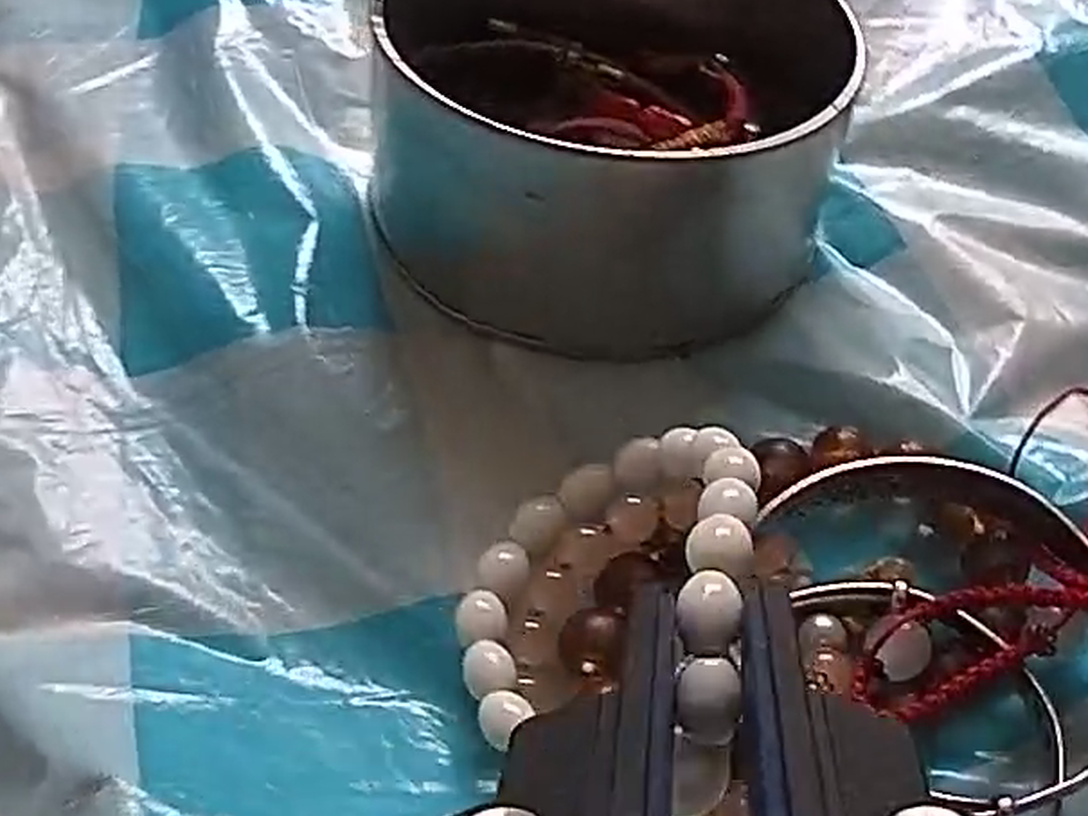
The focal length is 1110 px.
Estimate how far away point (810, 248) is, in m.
0.227
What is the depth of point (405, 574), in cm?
17.1
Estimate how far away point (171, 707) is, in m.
0.141
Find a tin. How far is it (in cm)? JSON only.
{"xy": [614, 178], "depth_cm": 18.2}
